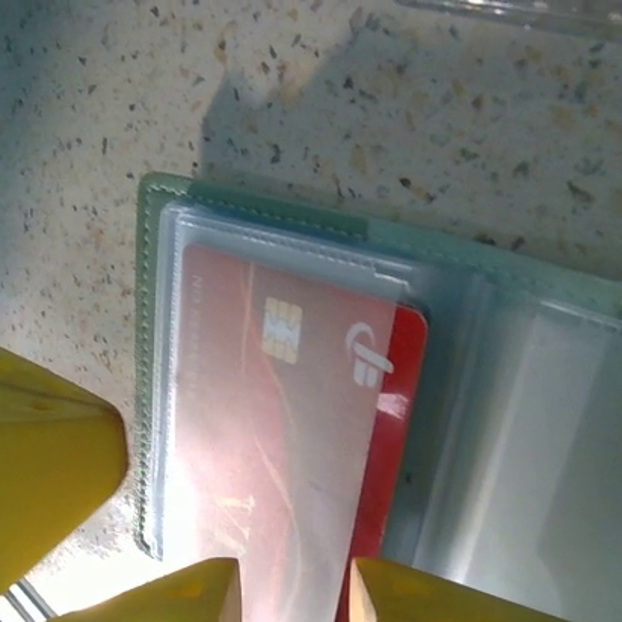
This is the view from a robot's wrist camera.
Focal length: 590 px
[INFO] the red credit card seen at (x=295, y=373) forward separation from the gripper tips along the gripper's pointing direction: 3 centimetres
